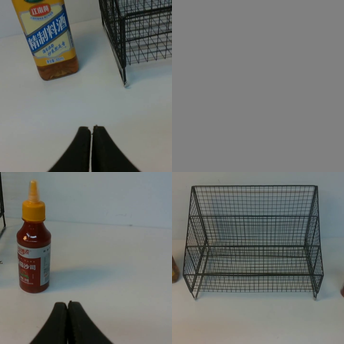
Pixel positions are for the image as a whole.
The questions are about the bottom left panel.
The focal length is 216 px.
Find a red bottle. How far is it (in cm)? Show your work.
Pixel: (33, 250)
Edges: (16, 236), (50, 236)
Size in the image = 50 − 16 = 34 px
Real size ≈ 4.9 cm
Distance = focal length × real size ÷ size in the image = 216 × 4.9 ÷ 34 = 31.1 cm
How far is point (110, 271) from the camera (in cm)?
41.5
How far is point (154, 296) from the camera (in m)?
0.361
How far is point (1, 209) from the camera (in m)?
0.516
